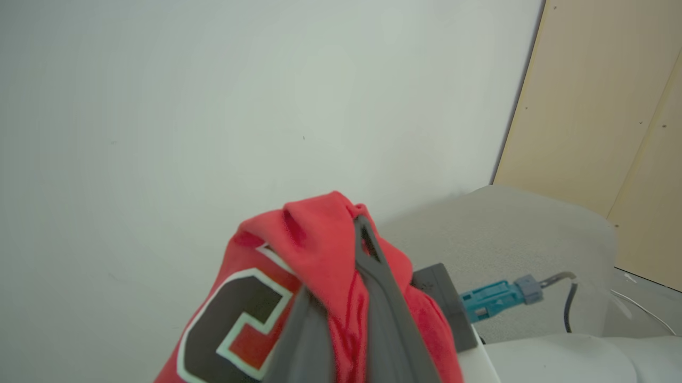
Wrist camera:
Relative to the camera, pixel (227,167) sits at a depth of 52.6 cm.
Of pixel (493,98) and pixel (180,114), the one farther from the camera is pixel (493,98).
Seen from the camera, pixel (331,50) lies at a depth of 59.1 cm.
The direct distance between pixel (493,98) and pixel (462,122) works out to 30.6 cm.
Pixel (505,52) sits 116.3 cm from the camera.
